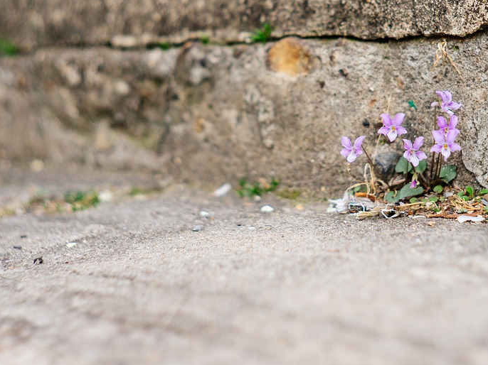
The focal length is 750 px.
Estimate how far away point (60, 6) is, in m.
0.60
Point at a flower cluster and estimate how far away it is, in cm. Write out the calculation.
Pixel: (413, 152)
Endpoints: (370, 171), (459, 131)
Span in the image = sqrt((459 - 370)**2 + (171 - 131)**2) = 98 px
Physical span ~ 5.9 cm
Distance = focal length * physical span / span in the image = 750 * 5.9 / 98 = 45.2 cm
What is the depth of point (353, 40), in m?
0.48
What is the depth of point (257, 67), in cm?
51.2
